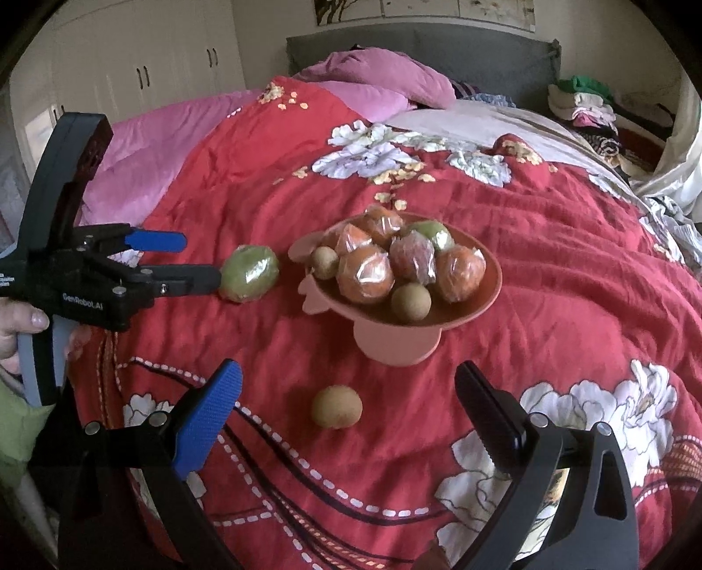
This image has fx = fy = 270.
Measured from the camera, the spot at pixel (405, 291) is 166 mm away.
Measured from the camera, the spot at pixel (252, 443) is 130 mm away.
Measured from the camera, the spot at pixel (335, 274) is 193 mm away.
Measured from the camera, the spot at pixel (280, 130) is 415 mm away.
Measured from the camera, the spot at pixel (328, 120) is 467 mm away.
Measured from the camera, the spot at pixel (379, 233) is 214 mm away.
